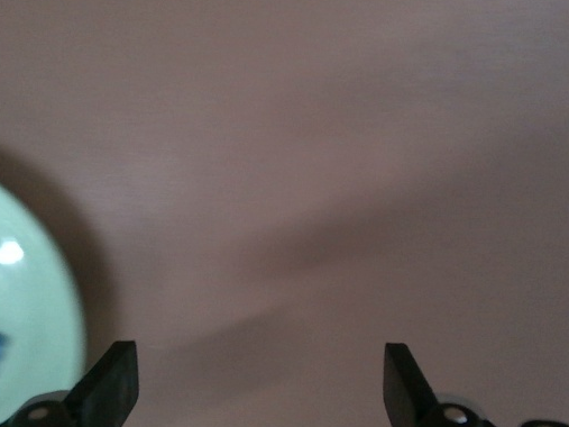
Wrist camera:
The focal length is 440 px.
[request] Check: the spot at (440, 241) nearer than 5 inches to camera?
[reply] No
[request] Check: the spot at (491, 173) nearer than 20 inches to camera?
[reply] Yes
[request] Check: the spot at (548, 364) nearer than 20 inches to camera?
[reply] Yes
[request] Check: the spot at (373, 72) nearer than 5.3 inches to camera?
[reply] No
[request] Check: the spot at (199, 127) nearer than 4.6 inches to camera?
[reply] No
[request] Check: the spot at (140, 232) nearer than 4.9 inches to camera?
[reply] No
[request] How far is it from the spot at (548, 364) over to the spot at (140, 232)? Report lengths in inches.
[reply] 9.8
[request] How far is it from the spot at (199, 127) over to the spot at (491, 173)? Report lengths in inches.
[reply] 6.4
